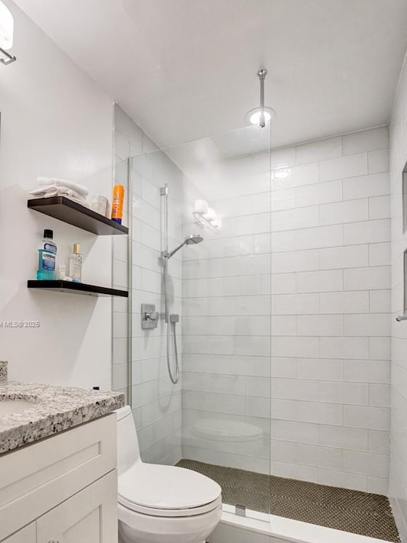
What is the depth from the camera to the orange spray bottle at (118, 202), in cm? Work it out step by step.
Edge pixels: (119, 184), (116, 222)
True size across the line of sight ≈ 20.0 cm
Apparent size = √((119 - 116)² + (222 - 184)²) = 38 px
Focal length ≈ 350 px
Distance from the camera = focal length × true size / apparent size = 350 × 20.0 / 38 = 184.2 cm
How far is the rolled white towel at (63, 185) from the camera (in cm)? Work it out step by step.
Edge pixels: (37, 182), (88, 190)
True size across the line of sight ≈ 21.3 cm
Apparent size = √((88 - 37)² + (190 - 182)²) = 52 px
Distance from the camera = focal length × true size / apparent size = 350 × 21.3 / 52 = 143.4 cm
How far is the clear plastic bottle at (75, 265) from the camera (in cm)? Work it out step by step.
Edge pixels: (76, 243), (74, 281)
True size across the line of sight ≈ 18.1 cm
Apparent size = √((76 - 74)² + (281 - 243)²) = 38 px
Distance from the camera = focal length × true size / apparent size = 350 × 18.1 / 38 = 166.7 cm
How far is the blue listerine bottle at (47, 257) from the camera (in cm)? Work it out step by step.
Edge pixels: (47, 229), (46, 280)
True size across the line of sight ≈ 21.7 cm
Apparent size = √((47 - 46)² + (280 - 229)²) = 51 px
Distance from the camera = focal length × true size / apparent size = 350 × 21.7 / 51 = 148.9 cm
